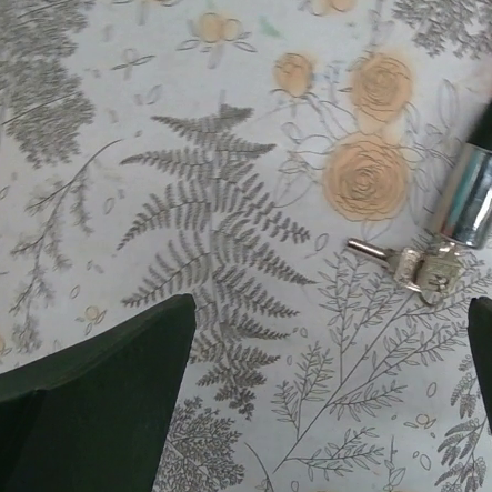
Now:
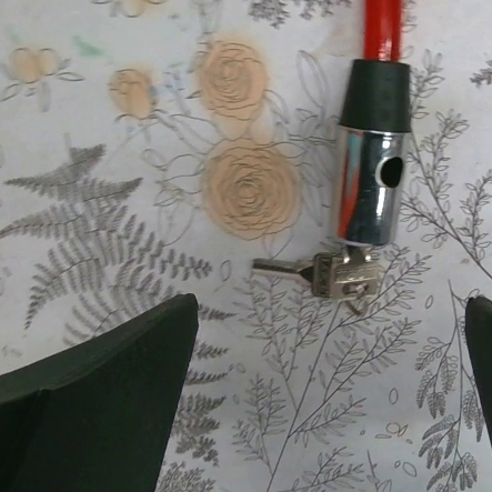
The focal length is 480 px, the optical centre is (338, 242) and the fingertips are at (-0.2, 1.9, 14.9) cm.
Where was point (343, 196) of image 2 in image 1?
[453, 200]
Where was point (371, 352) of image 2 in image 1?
[425, 345]
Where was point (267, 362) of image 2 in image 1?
[329, 332]
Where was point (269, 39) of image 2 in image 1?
[422, 63]
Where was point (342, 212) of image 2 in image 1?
[449, 213]
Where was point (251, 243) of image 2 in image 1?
[352, 224]
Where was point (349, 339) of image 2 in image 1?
[409, 328]
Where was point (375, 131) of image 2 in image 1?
out of view
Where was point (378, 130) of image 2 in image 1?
out of view
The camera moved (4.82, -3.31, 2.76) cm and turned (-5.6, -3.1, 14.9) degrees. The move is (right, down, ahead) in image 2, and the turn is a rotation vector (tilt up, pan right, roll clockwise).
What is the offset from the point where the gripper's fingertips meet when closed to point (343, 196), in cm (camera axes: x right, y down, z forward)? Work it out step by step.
In image 1: (453, 200)
Lens distortion: small
Corrected for the turn = (453, 200) rotated by (5.6, 3.1, -14.9) degrees = (461, 119)
Shift in x = 461 - 343 = 118 px
Pixels from centre = 461 - 338 = 123 px
Depth = (focal length * move right - pixels from centre * move ahead) / shift = (480 * 4.82 - 123 * 2.76) / 118 = (2313.6 - 339.48) / 118 = 1974.12 / 118 = 16.7 cm
Right of the camera = (x - centre x) * depth / focal length = (343 - 338) * 16.7 / 480 = 0.2 cm
Down from the camera = (y - centre y) * depth / focal length = (196 - 242) * 16.7 / 480 = -1.6 cm
Offset = (right, down, depth) - fingertips = (0.2, -1.6, 16.7) - (-0.2, 1.9, 14.9) = (0.4, -3.5, 1.8) cm
Between the fingers? no
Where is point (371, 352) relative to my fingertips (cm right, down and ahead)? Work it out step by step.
In image 1: (425, 345)
Lens distortion: small
Corrected for the turn = (425, 345) rotated by (5.6, 3.1, -14.9) degrees = (468, 269)
Shift in x = 468 - 371 = 97 px
Pixels from centre = 468 - 338 = 130 px
Depth = (focal length * move right - pixels from centre * move ahead) / shift = (480 * 4.82 - 130 * 2.76) / 97 = (2313.6 - 358.8) / 97 = 1954.8 / 97 = 20.2 cm
Right of the camera = (x - centre x) * depth / focal length = (371 - 338) * 20.2 / 480 = 1.4 cm
Down from the camera = (y - centre y) * depth / focal length = (352 - 242) * 20.2 / 480 = 4.6 cm
Offset = (right, down, depth) - fingertips = (1.4, 4.6, 20.2) - (-0.2, 1.9, 14.9) = (1.6, 2.7, 5.3) cm
Between the fingers? no
